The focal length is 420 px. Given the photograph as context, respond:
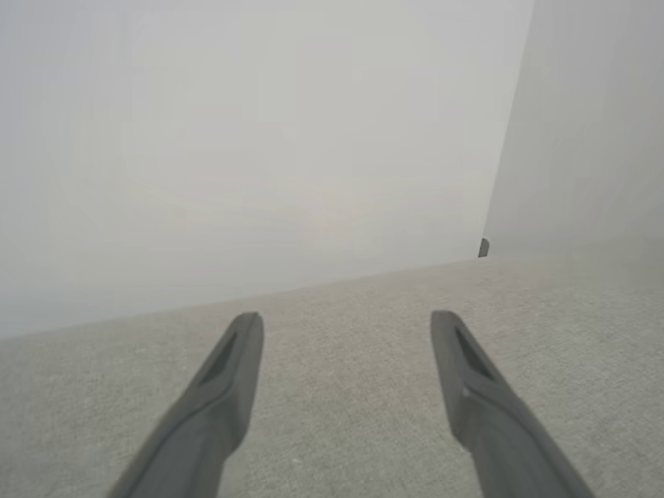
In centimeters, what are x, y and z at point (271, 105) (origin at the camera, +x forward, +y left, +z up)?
(51.9, 7.3, 17.4)

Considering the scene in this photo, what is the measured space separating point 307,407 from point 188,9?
0.41m

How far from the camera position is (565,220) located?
834 millimetres

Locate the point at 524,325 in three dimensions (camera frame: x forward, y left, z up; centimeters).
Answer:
(31.0, -14.4, -5.7)

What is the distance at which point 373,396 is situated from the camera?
245 millimetres

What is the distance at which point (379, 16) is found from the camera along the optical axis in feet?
1.70

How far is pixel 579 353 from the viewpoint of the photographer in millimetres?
277

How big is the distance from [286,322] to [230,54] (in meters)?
0.32

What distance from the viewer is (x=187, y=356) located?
11.29 inches

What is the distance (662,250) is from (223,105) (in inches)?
20.90

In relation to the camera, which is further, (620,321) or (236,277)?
(236,277)

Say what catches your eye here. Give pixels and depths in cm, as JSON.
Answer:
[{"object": "plain white wall", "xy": [145, 129], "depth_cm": 48.1}]

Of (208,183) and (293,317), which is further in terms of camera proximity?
(208,183)

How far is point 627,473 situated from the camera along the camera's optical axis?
0.19 meters

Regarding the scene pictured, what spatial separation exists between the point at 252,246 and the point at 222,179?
0.338 feet

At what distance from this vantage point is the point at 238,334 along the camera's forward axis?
0.09 meters

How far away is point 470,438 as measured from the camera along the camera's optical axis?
0.244 ft

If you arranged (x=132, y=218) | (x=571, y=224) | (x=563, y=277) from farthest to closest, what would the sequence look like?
(x=571, y=224) → (x=132, y=218) → (x=563, y=277)
